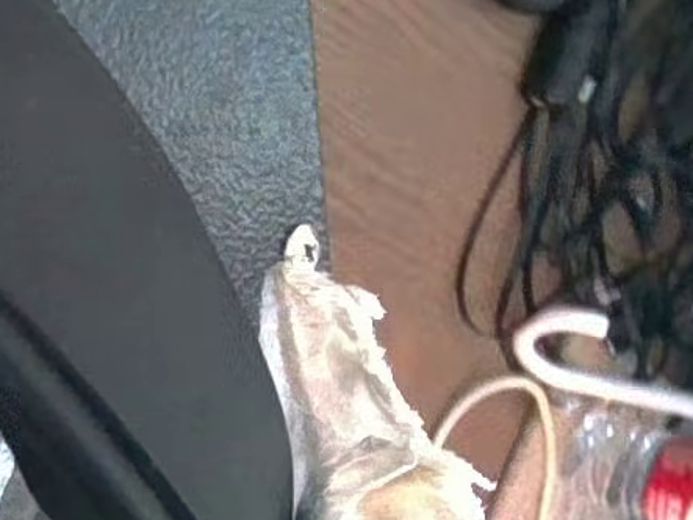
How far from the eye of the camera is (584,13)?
70.8 cm

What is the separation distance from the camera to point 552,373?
779 mm

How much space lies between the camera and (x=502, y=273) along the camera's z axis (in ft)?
2.454

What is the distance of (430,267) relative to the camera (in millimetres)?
677

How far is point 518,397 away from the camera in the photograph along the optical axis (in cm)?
78.9

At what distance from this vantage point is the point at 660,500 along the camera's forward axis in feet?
2.707

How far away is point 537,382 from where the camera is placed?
0.797 metres
